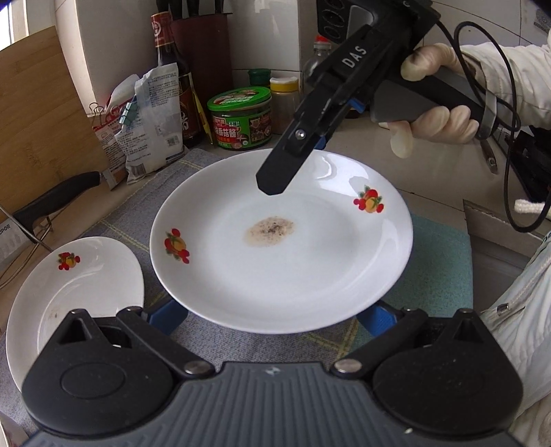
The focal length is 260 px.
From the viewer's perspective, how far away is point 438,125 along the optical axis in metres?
0.15

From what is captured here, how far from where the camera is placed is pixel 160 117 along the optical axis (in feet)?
1.07

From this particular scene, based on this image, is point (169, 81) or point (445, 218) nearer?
point (445, 218)

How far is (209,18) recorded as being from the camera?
31.6 centimetres

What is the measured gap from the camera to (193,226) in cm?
18.3

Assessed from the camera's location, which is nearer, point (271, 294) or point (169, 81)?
point (271, 294)

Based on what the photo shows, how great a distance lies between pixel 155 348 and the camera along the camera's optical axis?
6.6 centimetres

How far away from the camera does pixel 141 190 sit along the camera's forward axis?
1.061 ft

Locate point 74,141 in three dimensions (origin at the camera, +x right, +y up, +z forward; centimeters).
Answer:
(-25.7, 11.6, 24.4)

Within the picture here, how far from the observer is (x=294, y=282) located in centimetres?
15.1

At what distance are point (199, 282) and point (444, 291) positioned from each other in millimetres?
209

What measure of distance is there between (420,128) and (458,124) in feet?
0.11

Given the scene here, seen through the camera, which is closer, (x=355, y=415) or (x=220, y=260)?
(x=355, y=415)

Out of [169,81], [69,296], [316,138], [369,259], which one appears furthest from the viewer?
[169,81]

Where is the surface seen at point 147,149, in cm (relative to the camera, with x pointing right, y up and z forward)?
(-18.3, 12.0, 33.1)

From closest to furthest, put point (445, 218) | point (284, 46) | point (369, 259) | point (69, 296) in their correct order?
point (369, 259) → point (69, 296) → point (445, 218) → point (284, 46)

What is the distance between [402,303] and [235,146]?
320 mm

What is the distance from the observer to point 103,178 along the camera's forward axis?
354 mm

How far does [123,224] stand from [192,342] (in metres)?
0.18

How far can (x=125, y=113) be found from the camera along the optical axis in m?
0.29

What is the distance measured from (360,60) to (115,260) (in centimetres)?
24.6

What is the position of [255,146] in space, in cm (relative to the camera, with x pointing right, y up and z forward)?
(-2.7, 13.1, 38.9)

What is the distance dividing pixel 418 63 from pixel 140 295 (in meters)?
0.27
